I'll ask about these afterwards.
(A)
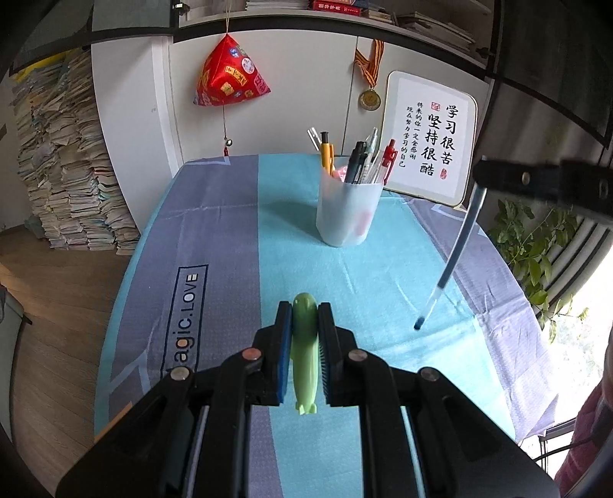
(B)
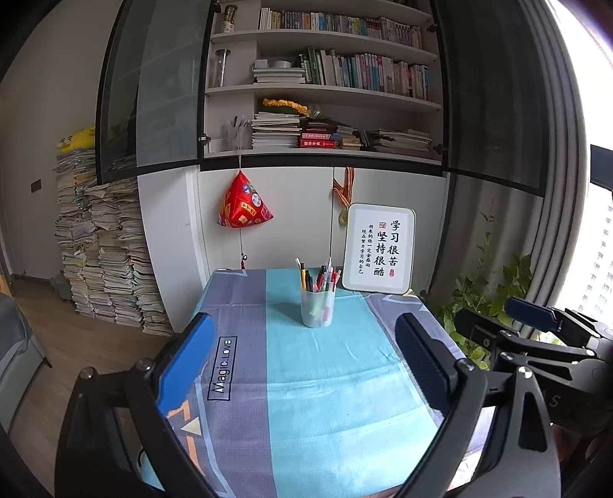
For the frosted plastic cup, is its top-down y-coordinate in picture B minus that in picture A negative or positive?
positive

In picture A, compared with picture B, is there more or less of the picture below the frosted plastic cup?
more

